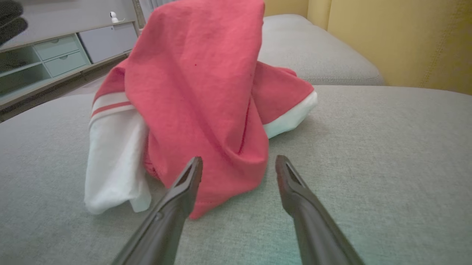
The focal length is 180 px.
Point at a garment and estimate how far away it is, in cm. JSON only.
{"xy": [199, 96], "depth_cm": 14.0}
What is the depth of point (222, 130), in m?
0.135
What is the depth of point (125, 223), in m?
0.151
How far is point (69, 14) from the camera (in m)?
1.949
